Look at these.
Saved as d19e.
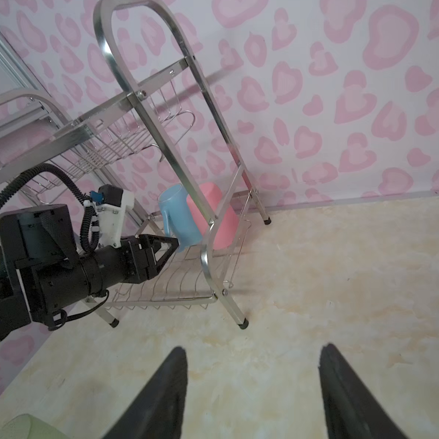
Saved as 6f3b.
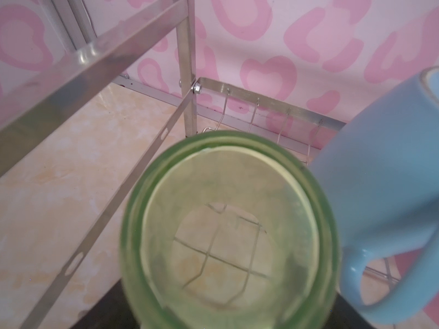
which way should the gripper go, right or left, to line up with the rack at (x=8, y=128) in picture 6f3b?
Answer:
left
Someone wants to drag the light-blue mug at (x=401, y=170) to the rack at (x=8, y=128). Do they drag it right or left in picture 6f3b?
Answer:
left
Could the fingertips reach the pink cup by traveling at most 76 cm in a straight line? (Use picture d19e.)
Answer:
yes
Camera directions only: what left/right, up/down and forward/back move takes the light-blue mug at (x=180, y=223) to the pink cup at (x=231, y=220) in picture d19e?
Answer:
right by 10 cm, up by 1 cm and back by 2 cm
